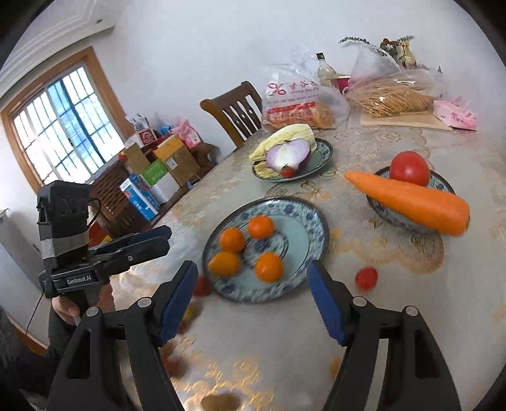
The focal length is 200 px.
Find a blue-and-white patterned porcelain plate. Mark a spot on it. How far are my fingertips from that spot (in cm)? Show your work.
Where the fingertips would meet: at (255, 266), depth ≈ 12.9 cm
Blue-and-white patterned porcelain plate: at (299, 239), depth ≈ 24.4 cm
Ahead = object depth − fingertip depth = 24.4 − 12.9 = 11.5 cm
Right of the fingertips ≈ 5.8 cm
Down from the fingertips ≈ -0.2 cm
Straight-line distance = √(ahead² + right² + down²) = √(11.5² + 5.8² + (-0.2)²) = 12.9 cm
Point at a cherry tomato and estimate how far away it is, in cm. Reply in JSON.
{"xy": [366, 279], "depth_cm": 15.6}
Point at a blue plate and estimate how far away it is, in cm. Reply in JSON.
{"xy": [322, 154], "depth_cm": 37.3}
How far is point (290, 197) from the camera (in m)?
0.29
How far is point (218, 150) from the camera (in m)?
1.74
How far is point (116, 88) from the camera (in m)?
1.46
